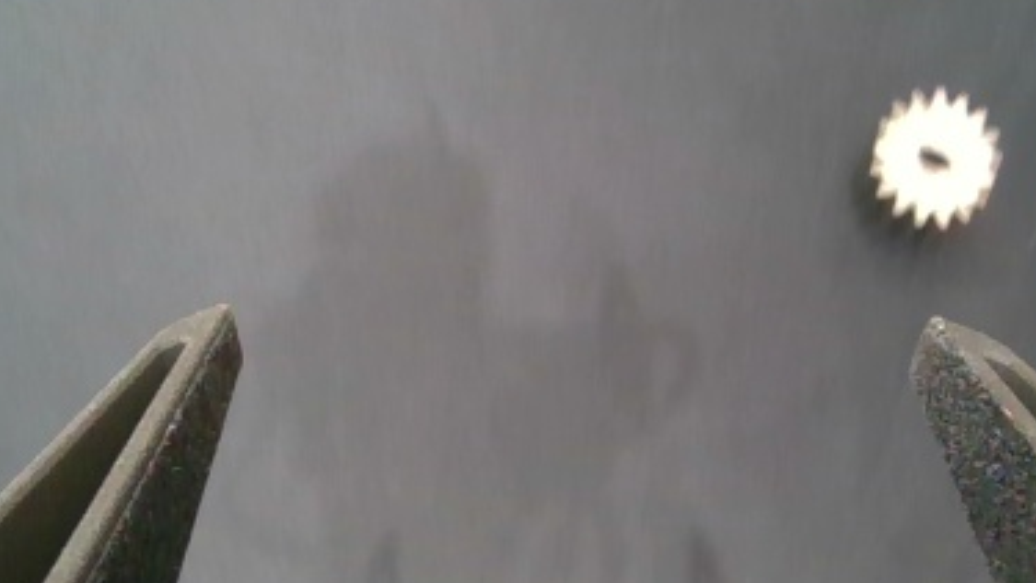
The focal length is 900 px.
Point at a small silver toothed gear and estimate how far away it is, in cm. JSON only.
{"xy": [935, 156], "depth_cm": 30.8}
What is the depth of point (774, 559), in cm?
30.1
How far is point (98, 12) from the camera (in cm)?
34.9
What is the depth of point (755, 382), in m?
0.32
